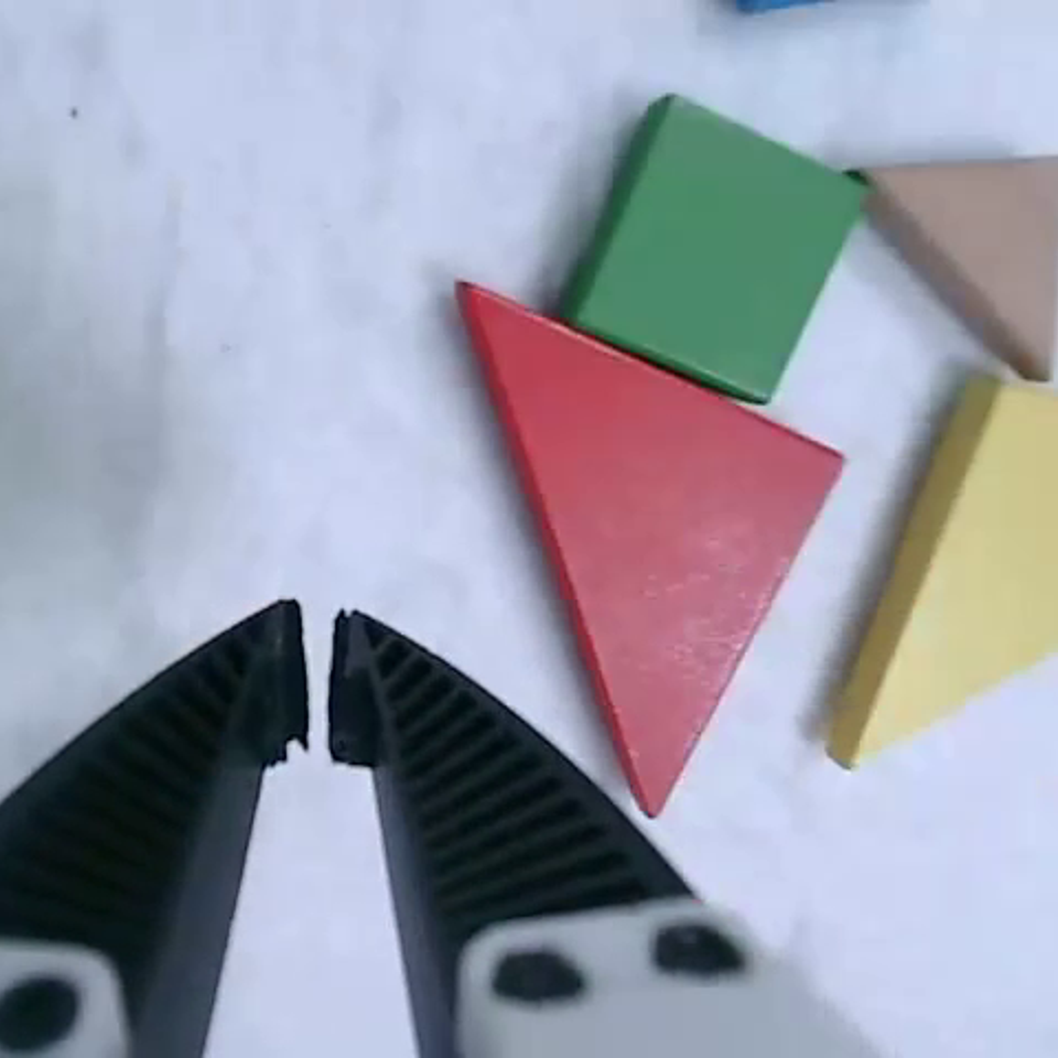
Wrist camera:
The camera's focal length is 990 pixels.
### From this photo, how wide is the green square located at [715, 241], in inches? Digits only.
1.4

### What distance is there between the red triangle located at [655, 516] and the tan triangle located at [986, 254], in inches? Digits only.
2.6

